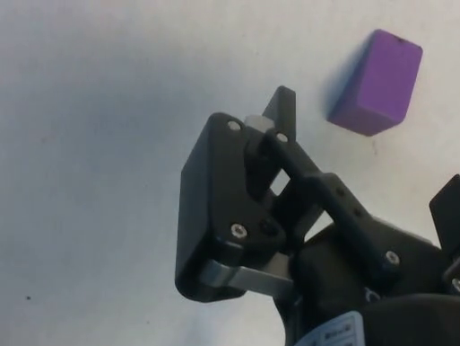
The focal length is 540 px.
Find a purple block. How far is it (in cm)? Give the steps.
Pixel: (373, 102)
Edge pixels: (358, 132), (407, 41)
Size in the image = √((407 - 358)² + (132 - 41)²) = 103 px
Physical size ≈ 5.6 cm
Distance from the camera = focal length · physical size / size in the image = 540 · 5.6 / 103 = 29.4 cm
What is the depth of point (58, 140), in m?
0.326
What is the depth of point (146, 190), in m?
0.351
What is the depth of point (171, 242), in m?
0.379
